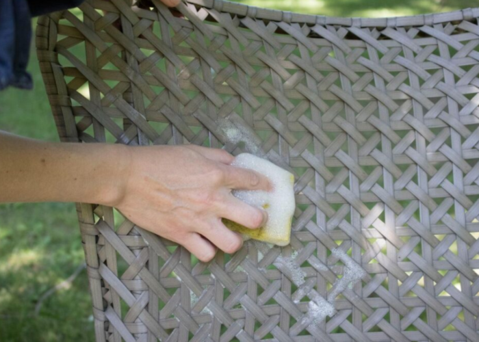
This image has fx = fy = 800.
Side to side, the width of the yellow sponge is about 0.080 metres.
